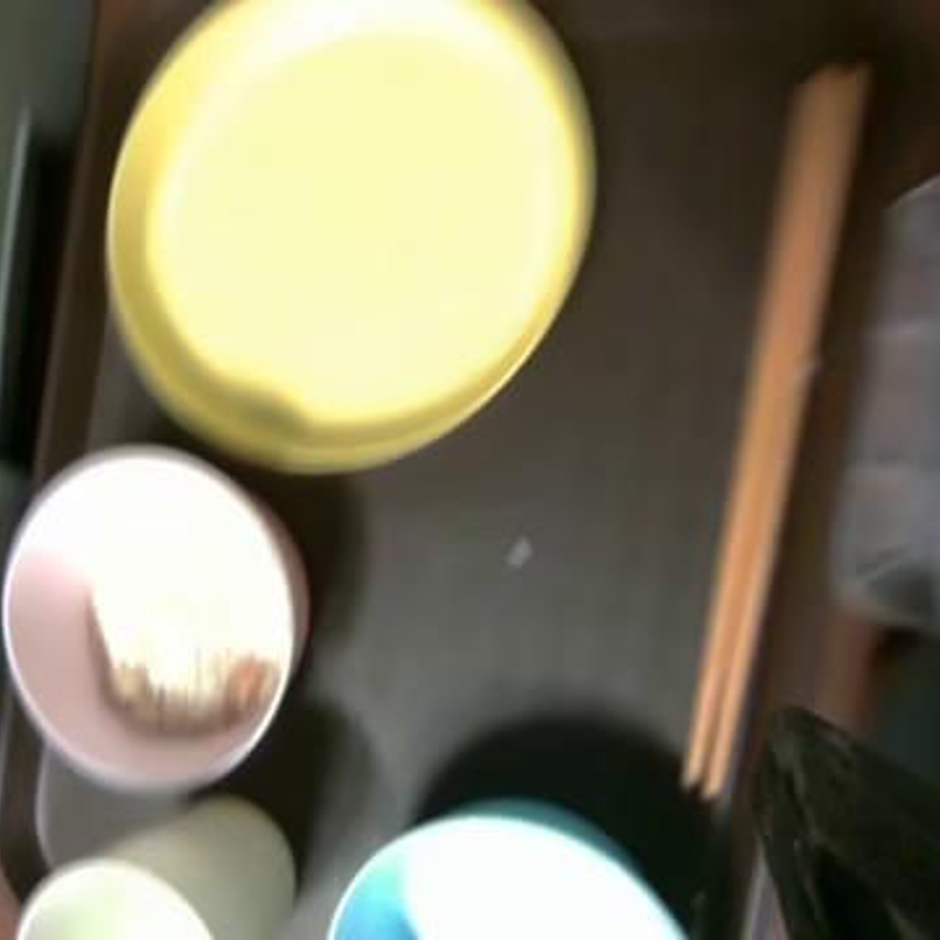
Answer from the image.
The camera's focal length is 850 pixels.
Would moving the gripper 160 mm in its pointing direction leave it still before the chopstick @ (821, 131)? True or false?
True

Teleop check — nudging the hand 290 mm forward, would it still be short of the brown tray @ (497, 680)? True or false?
False

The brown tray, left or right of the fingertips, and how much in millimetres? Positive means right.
+54

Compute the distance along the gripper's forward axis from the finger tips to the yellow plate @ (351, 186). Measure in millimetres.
271

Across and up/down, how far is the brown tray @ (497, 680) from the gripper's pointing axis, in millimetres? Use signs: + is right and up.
+54, -129

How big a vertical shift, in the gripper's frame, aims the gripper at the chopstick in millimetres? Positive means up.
+56

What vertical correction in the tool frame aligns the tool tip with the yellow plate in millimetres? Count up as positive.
+33

